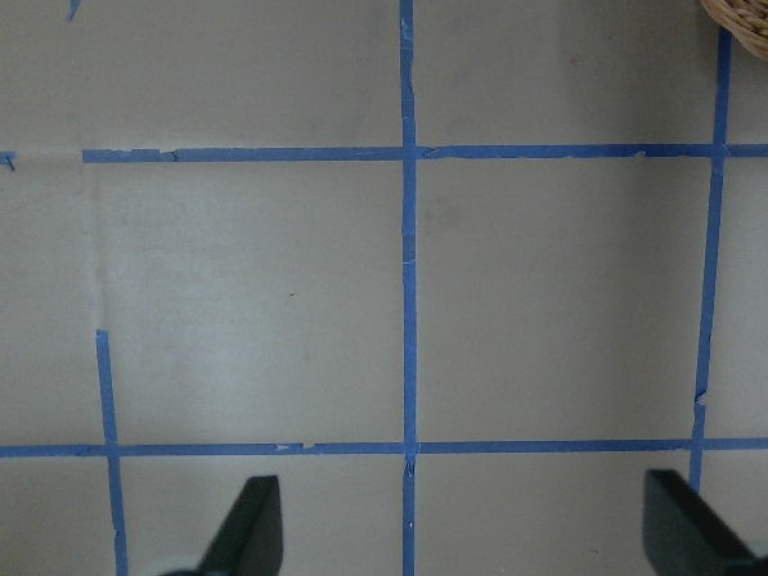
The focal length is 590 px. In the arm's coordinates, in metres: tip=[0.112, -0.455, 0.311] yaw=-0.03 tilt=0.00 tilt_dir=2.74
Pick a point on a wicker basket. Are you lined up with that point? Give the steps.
Wicker basket: pixel (767, 1)
Spot straight below the gripper: (432, 308)
Offset right in the image ≈ 0.247 m
Offset up in the image ≈ 0.224 m
Image right, in the arm's axes = (cos(yaw), sin(yaw)) = (cos(-0.03), sin(-0.03)) = (1.000, -0.030)
Image up, in the arm's axes = (-sin(yaw), cos(yaw)) = (0.030, 1.000)
Move = offset right * image right + offset up * image up = 0.247 * (1.000, -0.030) + 0.224 * (0.030, 1.000) = (0.254, 0.217) m
Target = tip + move = (0.112, -0.455) + (0.254, 0.217) = (0.366, -0.238) m
Distance to move = sqrt(0.254^2 + 0.217^2) = 0.334 m
Lined up (within 0.02 m)? 0.334 >= 0.02, so no
